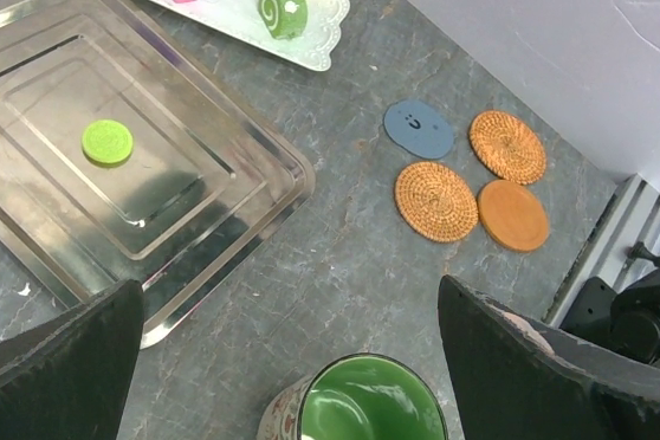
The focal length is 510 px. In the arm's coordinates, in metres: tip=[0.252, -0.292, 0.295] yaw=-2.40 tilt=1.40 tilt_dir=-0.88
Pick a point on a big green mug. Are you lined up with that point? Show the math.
Big green mug: at (351, 438)
Spot straight below the gripper: (190, 427)
Offset right in the image: about 0.127 m
Offset up in the image: about -0.005 m
Image right, in the arm's axes = (cos(yaw), sin(yaw)) = (cos(-2.40), sin(-2.40)) = (-0.737, -0.675)
Image up, in the arm's axes = (-sin(yaw), cos(yaw)) = (0.675, -0.737)
Move = offset right * image right + offset up * image up = 0.127 * (-0.737, -0.675) + (-0.005) * (0.675, -0.737) = (-0.097, -0.082) m
Goal = tip + move = (0.252, -0.292) + (-0.097, -0.082) = (0.155, -0.374) m
Length of the move = sqrt((-0.097)^2 + (-0.082)^2) = 0.127 m
Lined up (within 0.02 m)? 0.127 >= 0.02, so no
